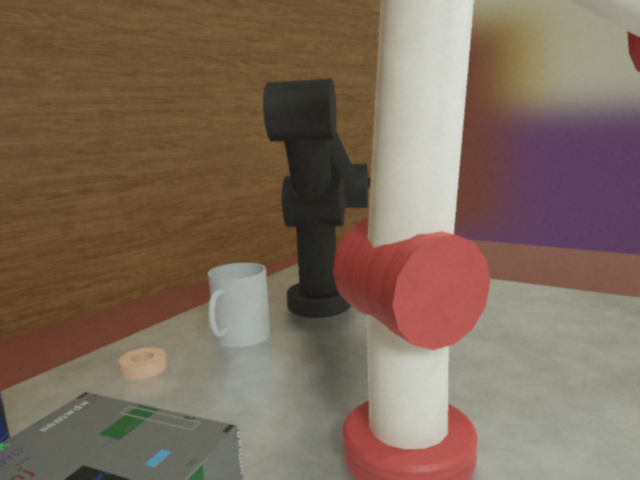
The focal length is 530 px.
Between the spot at <108, 421> and the mug at <238, 304>, the nearer to the camera turns out to be the spot at <108, 421>.
The distance from the camera to the spot at <65, 55> comes out to 3226 millimeters.
Measured point to point, the mug at <238, 304> and the spot at <543, 288> are 601 millimeters apart.
Measured in 3D, the distance from the spot at <349, 419> to the spot at <154, 422> is 198 millimeters.
The nearer to the camera, of the spot at <543, 288> and the spot at <576, 285>, is the spot at <543, 288>.
Judging by eye, the spot at <154, 422> is 525 millimeters from the camera.
The depth of the spot at <349, 419> is 557 millimeters.
